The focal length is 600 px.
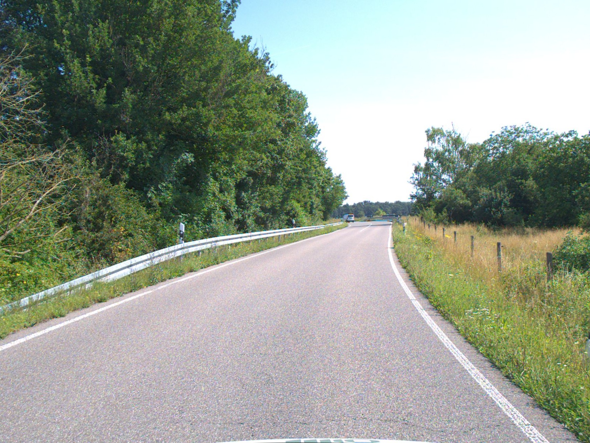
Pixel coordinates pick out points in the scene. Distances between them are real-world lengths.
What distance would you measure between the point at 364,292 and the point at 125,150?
11012 mm

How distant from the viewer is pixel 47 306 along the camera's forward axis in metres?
9.03

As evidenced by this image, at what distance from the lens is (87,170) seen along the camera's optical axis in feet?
60.8

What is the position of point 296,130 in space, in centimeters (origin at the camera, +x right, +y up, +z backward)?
(12, 656, -4519)

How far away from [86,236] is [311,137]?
33.9 meters

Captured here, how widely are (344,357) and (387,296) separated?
17.0 ft

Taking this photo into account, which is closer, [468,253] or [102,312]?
[102,312]

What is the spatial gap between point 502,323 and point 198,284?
292 inches

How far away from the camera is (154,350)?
6.78 metres

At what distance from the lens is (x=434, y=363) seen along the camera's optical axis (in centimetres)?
643

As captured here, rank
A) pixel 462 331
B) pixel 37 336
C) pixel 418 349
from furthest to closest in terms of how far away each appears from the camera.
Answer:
pixel 462 331, pixel 37 336, pixel 418 349

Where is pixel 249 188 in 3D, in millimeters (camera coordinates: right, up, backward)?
(-2736, 1854, -35387)

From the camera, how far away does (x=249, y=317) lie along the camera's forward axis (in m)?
9.10

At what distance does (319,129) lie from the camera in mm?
48901

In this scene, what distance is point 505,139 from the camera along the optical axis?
7651 centimetres

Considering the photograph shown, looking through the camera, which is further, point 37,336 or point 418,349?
point 37,336

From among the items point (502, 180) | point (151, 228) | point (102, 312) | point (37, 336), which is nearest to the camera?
point (37, 336)

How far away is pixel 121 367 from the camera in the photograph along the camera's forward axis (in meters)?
6.14

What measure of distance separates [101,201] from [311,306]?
1111 centimetres

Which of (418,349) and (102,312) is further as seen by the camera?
(102,312)

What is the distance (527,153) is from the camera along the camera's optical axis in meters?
69.6

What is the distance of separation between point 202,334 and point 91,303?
327 cm

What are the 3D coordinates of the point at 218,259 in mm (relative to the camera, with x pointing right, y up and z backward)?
(-2471, -1179, -19298)
